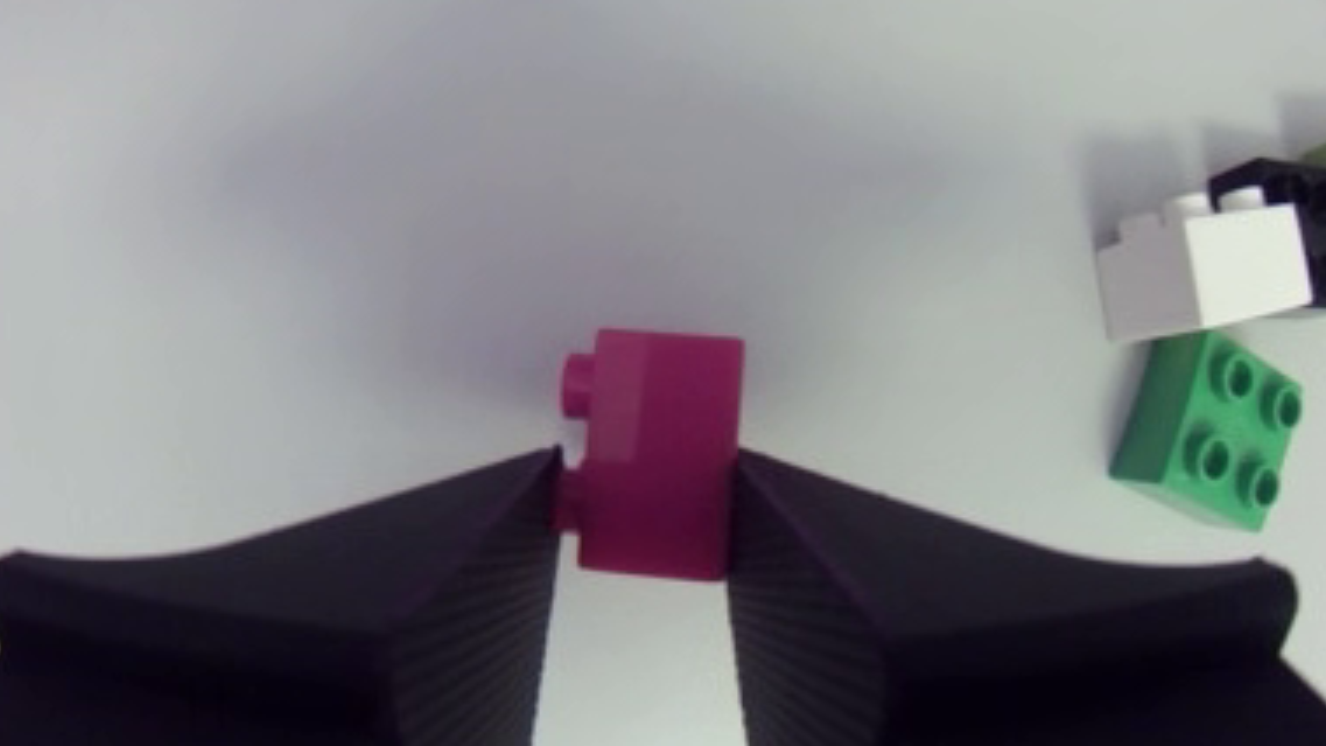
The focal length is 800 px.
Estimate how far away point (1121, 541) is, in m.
0.133
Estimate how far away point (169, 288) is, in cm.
14.2
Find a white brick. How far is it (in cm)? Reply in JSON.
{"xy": [1201, 271], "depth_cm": 11.2}
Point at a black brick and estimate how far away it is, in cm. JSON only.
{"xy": [1285, 194], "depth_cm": 12.6}
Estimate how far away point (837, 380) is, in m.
0.140
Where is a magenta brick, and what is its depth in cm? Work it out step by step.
Pixel: (656, 453)
Opposite edges: (637, 576), (655, 335)
Size in pixels = √((655 − 637)² + (576 − 335)²) = 242 px
Actual size ≈ 3.2 cm
Distance from the camera = focal length × actual size ÷ size in pixels = 800 × 3.2 ÷ 242 = 10.6 cm
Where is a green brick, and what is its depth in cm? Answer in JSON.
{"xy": [1212, 425], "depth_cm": 11.9}
